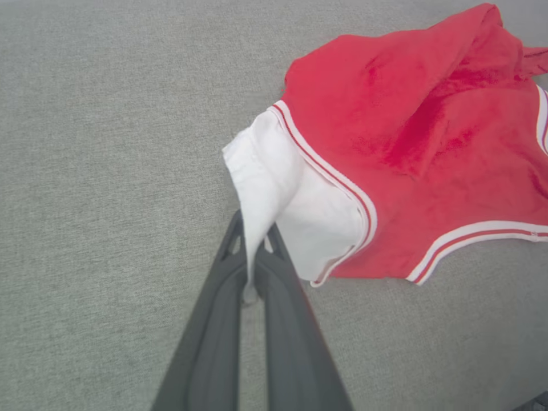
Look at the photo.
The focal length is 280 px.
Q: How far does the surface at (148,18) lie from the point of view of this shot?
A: approximately 11 inches
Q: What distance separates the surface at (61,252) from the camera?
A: approximately 7 inches
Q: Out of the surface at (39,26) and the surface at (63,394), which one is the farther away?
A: the surface at (39,26)
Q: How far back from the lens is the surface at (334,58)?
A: approximately 10 inches
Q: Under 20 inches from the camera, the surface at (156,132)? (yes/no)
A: yes
